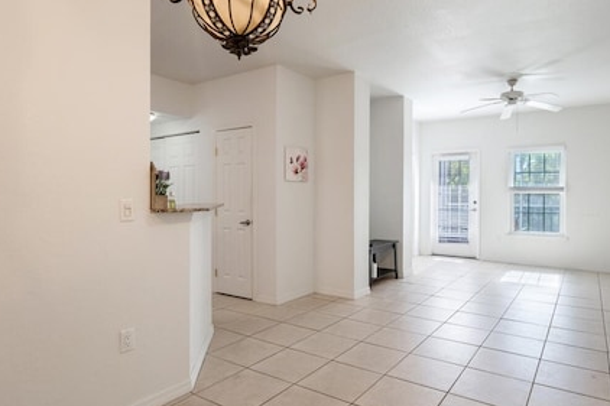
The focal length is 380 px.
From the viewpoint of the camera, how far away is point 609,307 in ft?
13.0

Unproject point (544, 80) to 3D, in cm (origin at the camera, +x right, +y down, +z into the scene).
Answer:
(303, -155, 452)

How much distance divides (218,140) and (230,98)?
542 millimetres

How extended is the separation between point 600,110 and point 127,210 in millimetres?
6830

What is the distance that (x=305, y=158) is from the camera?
15.4 feet

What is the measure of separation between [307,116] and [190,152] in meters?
1.76

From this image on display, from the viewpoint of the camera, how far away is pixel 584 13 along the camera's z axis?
281 cm

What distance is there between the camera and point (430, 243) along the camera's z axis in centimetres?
754

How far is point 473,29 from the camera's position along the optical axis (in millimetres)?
3178

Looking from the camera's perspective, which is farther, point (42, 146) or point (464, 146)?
point (464, 146)

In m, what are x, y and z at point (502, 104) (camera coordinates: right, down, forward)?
(3.02, -1.50, 5.53)

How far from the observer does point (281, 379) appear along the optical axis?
264 centimetres

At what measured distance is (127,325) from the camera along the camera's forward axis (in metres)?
2.22

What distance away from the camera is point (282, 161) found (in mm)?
4397

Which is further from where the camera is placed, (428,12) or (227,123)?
(227,123)

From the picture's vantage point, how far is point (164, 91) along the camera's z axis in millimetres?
4914

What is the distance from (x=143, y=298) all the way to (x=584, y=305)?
14.6 feet

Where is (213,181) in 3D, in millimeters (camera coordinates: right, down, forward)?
(-1136, -283, 5004)

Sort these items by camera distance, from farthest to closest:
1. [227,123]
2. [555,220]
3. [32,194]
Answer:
[555,220], [227,123], [32,194]

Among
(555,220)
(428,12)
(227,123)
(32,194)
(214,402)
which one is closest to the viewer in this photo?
(32,194)

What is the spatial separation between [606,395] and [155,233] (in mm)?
2924

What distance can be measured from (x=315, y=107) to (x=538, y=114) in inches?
162

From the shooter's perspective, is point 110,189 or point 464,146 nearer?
point 110,189
